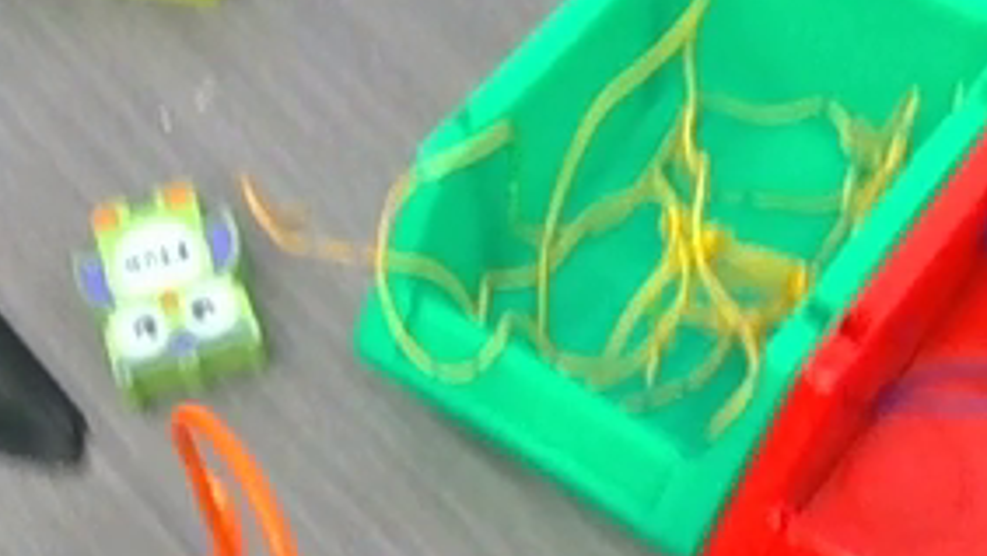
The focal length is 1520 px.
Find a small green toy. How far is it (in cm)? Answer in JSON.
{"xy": [176, 291], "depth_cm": 48.6}
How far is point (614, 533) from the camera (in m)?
0.450
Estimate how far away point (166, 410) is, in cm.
48.8
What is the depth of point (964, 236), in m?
0.405
